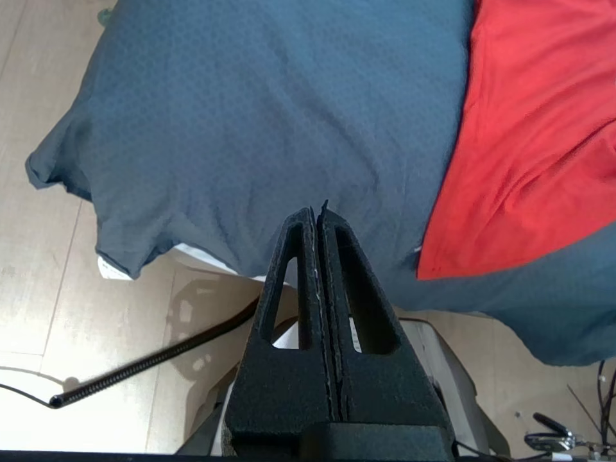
Measured point to point, the garment near (540, 128) and the point at (85, 127) are 16 inches apart.
The garment near (540, 128) is farther from the camera than the point at (228, 68) by 4 inches.
The point at (228, 68) and the point at (460, 269) are 12 inches apart.
The distance between the camera and the point at (58, 176) comes out to 15 inches.
The camera depth at the point at (460, 269) is 17 inches.
In this image, the depth of the point at (67, 249) is roughly 30 inches.
The camera depth at the point at (25, 222) is 30 inches.
